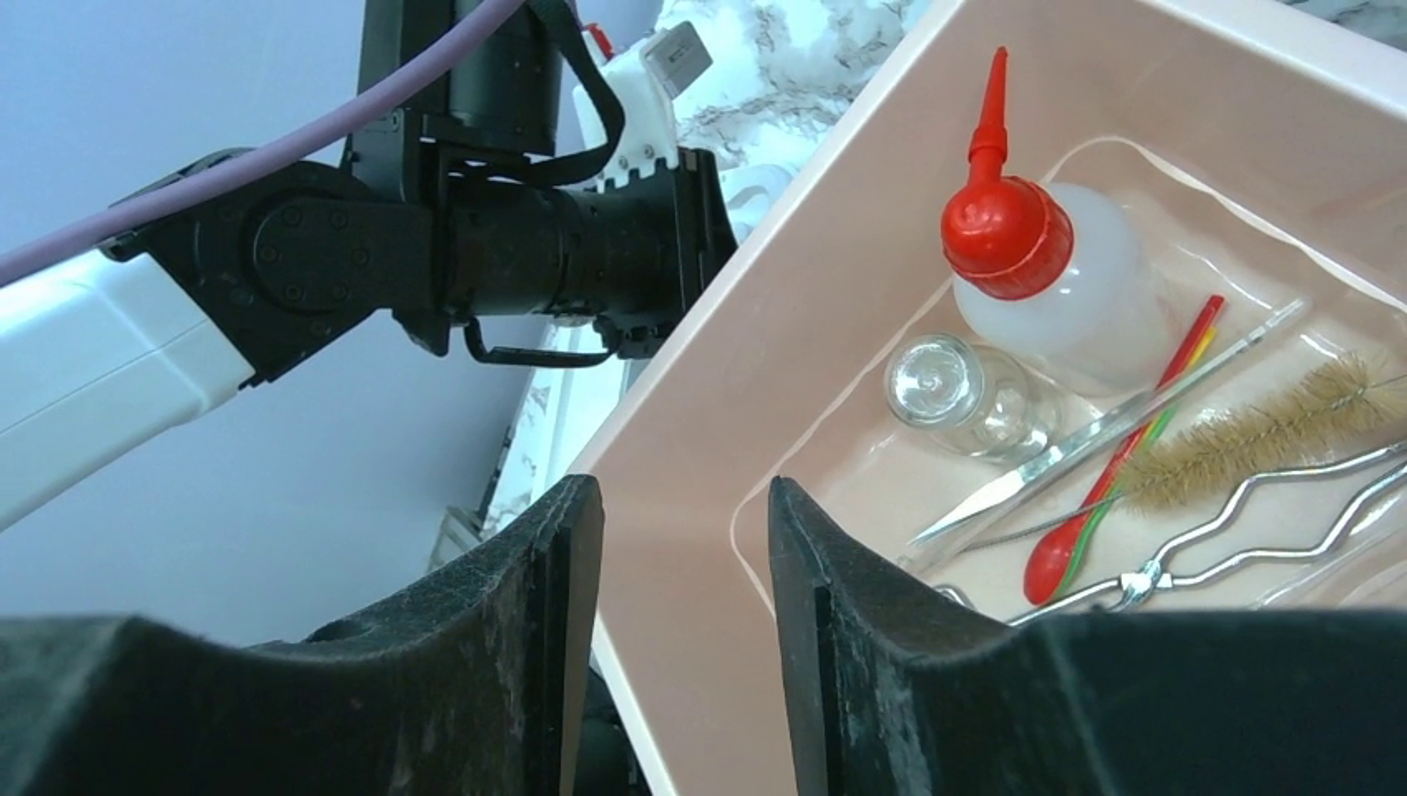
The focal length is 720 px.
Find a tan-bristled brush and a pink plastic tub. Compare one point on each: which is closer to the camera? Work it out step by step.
Tan-bristled brush: at (1263, 438), depth ≈ 27.0 cm
Pink plastic tub: at (780, 355), depth ≈ 30.7 cm
Compare the depths: 27.0 < 30.7
Closer to the camera: tan-bristled brush
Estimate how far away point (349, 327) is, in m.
0.252
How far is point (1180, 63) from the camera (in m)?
0.196
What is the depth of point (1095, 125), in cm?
27.3
